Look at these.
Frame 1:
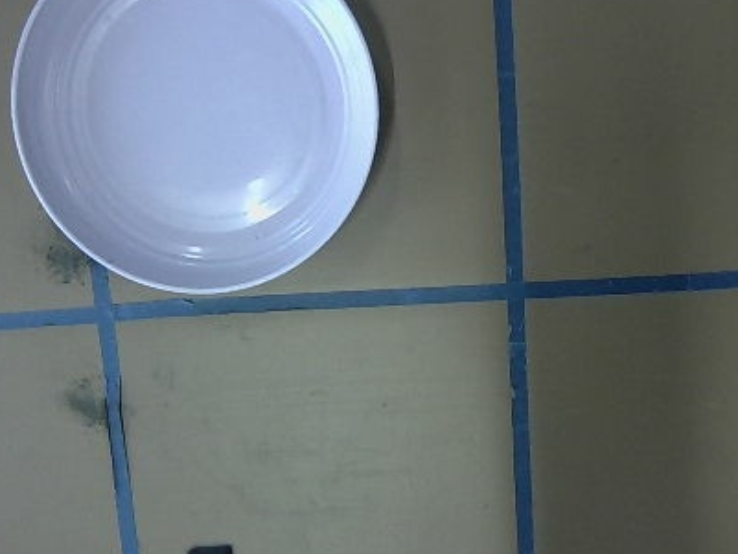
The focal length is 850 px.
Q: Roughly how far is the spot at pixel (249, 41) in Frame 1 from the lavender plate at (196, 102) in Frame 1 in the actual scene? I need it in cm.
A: About 4.6 centimeters, straight-line.
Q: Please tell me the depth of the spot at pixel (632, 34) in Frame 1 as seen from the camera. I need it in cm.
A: I'd estimate 45.2 centimeters.
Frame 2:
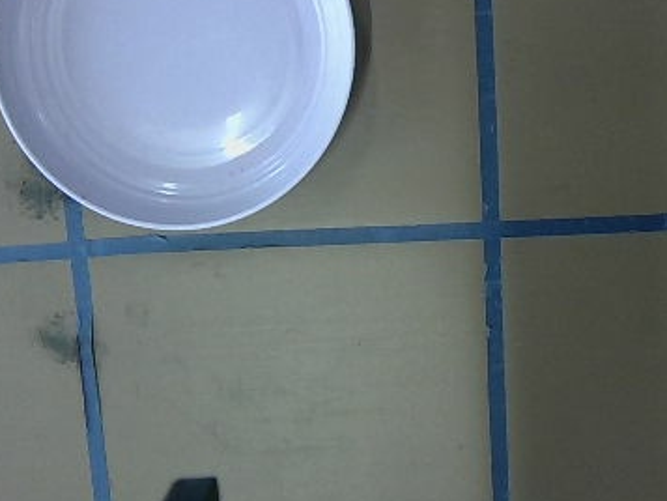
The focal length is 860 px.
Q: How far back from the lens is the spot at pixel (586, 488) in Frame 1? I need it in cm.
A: Estimated at 50.0 centimeters.
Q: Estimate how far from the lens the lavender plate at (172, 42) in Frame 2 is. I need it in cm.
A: Approximately 48.4 centimeters.
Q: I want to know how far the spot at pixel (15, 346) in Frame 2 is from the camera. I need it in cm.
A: Depth: 54.1 centimeters.
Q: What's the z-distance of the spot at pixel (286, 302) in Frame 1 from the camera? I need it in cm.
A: It's roughly 50.0 centimeters from the lens.
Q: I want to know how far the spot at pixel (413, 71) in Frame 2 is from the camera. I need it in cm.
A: Close to 47.4 centimeters.
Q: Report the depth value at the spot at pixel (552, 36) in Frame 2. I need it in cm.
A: It's roughly 46.0 centimeters from the lens.
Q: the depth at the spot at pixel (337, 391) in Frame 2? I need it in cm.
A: That's 52.1 centimeters.
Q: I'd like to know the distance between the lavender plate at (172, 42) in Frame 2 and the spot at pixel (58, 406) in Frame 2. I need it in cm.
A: The distance is about 23.0 centimeters.
